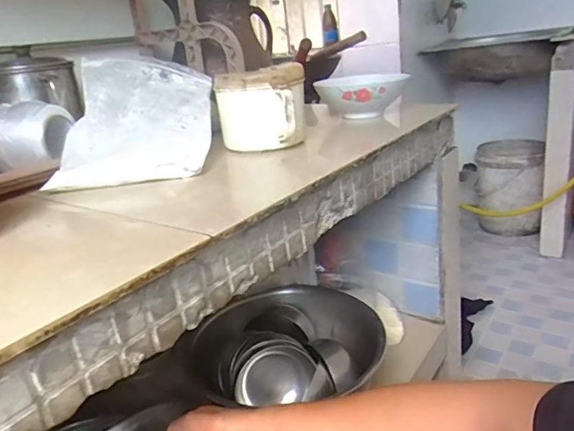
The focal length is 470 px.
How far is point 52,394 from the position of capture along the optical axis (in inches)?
10.92

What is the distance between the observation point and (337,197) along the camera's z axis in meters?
0.523

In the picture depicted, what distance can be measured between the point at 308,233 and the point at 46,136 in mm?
320

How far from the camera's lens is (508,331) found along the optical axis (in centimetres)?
144.0

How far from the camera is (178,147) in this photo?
53.9 centimetres

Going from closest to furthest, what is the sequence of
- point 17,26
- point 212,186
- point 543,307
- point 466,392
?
1. point 466,392
2. point 212,186
3. point 17,26
4. point 543,307

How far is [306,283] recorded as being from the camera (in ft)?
2.669

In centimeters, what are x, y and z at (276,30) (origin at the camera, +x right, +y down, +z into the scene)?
(-4.4, -79.6, 203.5)

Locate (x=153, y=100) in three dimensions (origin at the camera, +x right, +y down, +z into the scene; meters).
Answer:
(-0.176, -0.151, 0.620)

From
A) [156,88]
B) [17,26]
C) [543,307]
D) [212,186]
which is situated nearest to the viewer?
[212,186]

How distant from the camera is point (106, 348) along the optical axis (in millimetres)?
304

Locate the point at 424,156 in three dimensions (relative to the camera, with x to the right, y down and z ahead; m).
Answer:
(0.208, -0.090, 0.716)

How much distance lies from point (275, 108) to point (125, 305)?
1.072ft

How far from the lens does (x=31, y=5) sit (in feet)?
2.377

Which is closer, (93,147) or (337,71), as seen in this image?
(93,147)

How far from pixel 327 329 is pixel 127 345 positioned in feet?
1.627

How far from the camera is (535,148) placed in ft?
6.864

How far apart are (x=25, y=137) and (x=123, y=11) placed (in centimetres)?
40.5

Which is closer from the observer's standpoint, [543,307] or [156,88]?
[156,88]

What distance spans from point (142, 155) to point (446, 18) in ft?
6.016

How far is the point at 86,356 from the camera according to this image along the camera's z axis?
29.3 cm

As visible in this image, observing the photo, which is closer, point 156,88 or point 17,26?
point 156,88

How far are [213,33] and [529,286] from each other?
1.428 metres
